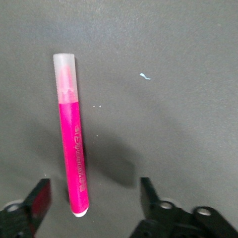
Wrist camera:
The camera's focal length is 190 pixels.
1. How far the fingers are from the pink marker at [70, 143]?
approximately 5.1 centimeters
